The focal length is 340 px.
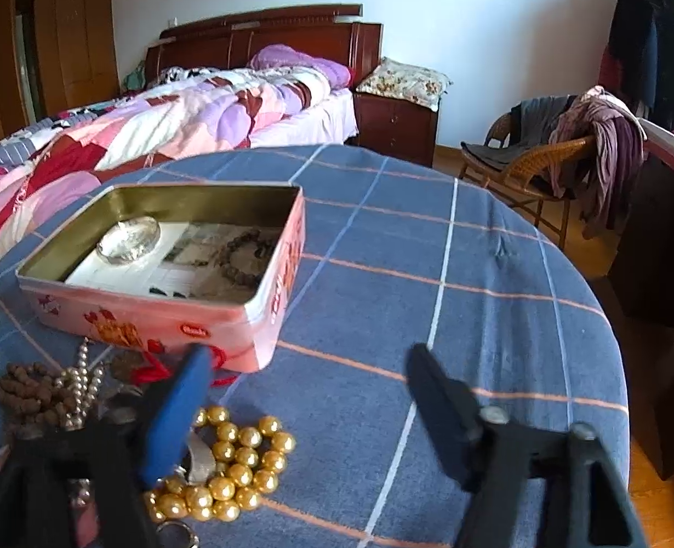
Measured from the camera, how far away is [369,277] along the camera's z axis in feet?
0.80

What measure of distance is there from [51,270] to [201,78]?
65.26 inches

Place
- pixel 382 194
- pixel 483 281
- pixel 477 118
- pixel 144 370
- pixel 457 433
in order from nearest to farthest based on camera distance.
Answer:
pixel 457 433 → pixel 144 370 → pixel 483 281 → pixel 382 194 → pixel 477 118

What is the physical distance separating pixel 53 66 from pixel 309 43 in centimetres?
232.3

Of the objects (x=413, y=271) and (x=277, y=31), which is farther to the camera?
(x=277, y=31)

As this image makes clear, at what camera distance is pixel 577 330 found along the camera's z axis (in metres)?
0.19

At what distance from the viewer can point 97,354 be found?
0.17 metres

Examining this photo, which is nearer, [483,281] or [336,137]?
[483,281]

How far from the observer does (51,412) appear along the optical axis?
10.4cm

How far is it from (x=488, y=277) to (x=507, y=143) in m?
1.29

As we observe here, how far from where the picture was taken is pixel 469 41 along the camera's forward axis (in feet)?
5.56

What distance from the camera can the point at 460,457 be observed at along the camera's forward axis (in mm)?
66

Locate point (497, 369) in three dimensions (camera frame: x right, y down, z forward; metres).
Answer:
(0.094, 0.055, 0.175)

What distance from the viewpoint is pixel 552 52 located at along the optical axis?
1517 millimetres

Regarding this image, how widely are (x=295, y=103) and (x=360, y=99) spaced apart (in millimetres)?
748

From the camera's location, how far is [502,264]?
0.824ft

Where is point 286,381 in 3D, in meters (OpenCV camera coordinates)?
(-0.026, 0.058, 0.173)
